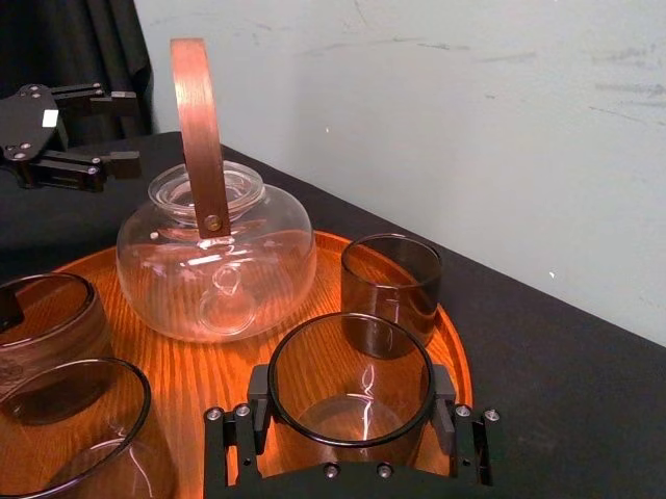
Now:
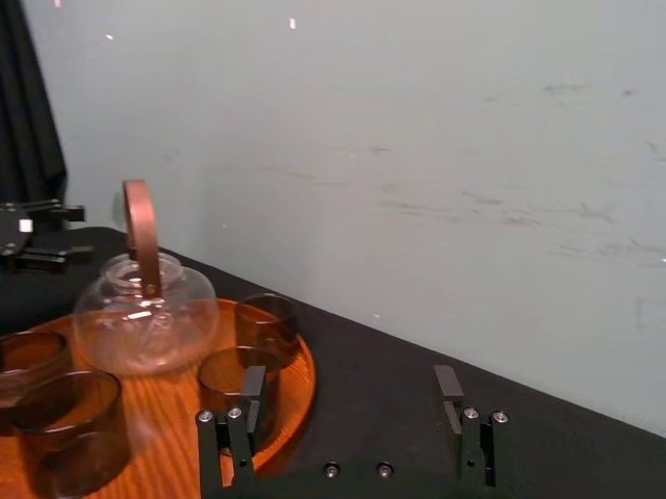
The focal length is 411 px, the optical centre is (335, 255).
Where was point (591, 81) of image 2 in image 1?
out of view
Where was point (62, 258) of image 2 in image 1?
[96, 168]
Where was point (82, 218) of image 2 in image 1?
[135, 111]
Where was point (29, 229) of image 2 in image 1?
[54, 123]
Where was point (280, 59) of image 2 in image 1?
out of view
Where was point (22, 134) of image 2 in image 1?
[102, 21]
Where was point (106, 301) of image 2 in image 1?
[155, 236]
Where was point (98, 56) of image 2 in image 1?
out of view
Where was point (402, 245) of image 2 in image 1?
[625, 163]
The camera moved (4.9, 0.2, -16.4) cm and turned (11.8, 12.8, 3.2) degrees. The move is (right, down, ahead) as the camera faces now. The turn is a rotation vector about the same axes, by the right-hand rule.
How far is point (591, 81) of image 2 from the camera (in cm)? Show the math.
Match in image 1: out of view, so can't triangulate
Estimated depth: about 33.4 cm
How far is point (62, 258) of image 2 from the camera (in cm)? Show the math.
Match in image 1: (96, 168)
Lens distortion: small
With the camera's turn undone = (96, 168) rotated by (-11.8, -12.8, -3.2) degrees = (-44, 265)
Disparity in x = -44 - 62 = -106 px
Pixels from centre = -44 - 335 = -379 px
Depth = (focal length * move right - pixels from centre * move ahead) / disparity = (411 * 4.9 - (-379) * (-16.4)) / (-106) = (2013.9 - 6215.6) / (-106) = -4201.7 / (-106) = 39.6 cm
